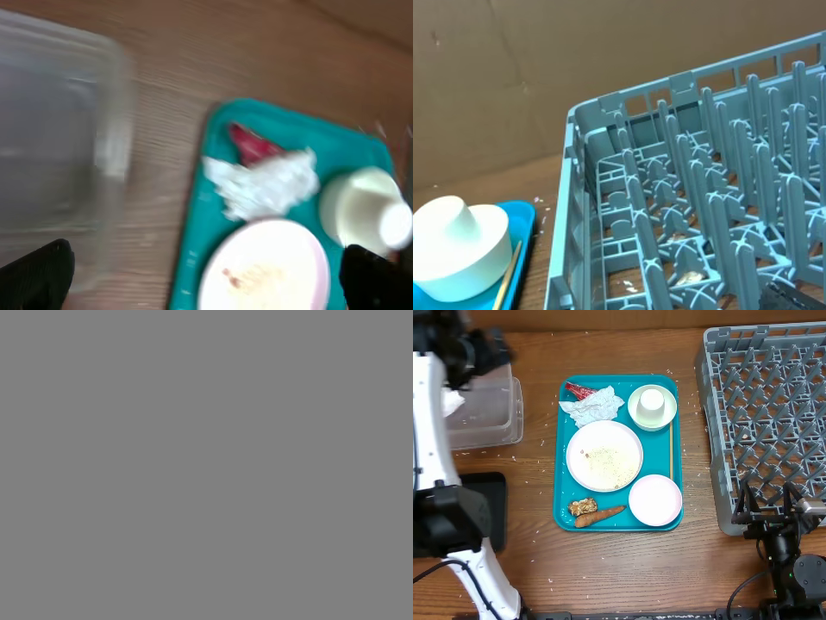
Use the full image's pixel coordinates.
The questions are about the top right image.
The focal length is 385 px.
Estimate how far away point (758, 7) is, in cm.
52.9
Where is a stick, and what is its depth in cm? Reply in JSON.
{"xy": [499, 292], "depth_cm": 37.0}
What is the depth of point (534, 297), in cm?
36.3
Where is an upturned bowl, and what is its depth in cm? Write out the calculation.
Location: (461, 250)
Opposite edges: (432, 298), (477, 205)
Size in pixels = √((477 − 432)² + (298 − 205)²) = 103 px
Physical size ≈ 10.5 cm
Distance from the camera = focal length × physical size / size in pixels = 385 × 10.5 / 103 = 39.2 cm
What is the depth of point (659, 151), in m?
0.501
